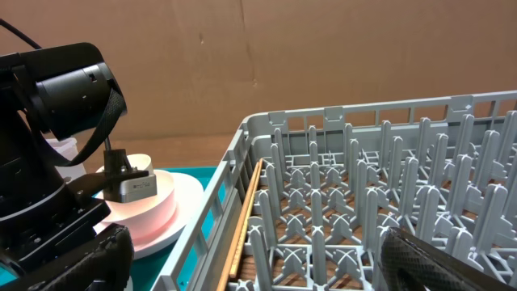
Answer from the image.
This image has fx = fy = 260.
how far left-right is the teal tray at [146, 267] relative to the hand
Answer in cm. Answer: 13.5 centimetres left, approximately.
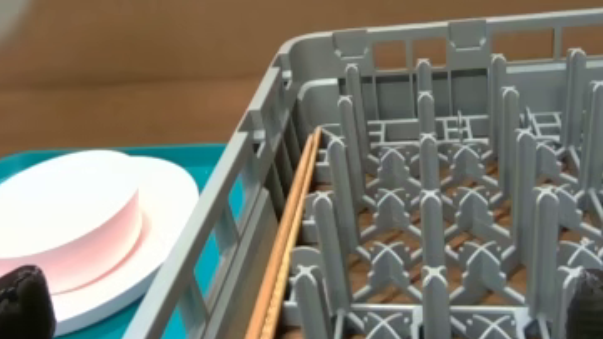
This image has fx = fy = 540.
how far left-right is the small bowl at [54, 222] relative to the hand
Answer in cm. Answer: 16.5 centimetres left, approximately.
